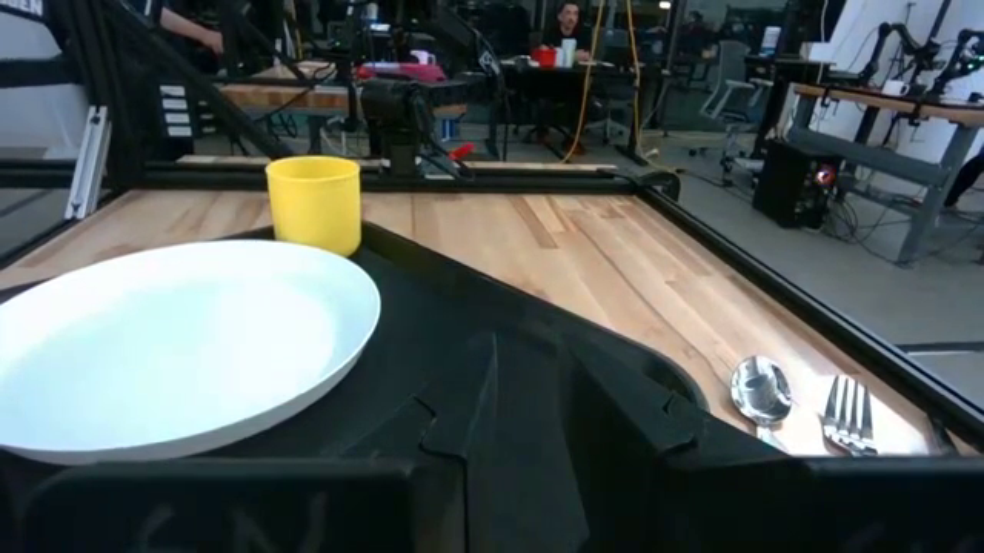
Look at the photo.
The lateral shift required before the jaws line up with the plate at 176,346 is 240 mm to the left.
The depth of the plate at 176,346 is 362 mm.
In this image, the cup at 312,182 sits on the gripper's left.
Along the tool axis, the cup at 312,182 sits beyond the tool tip by 361 mm.
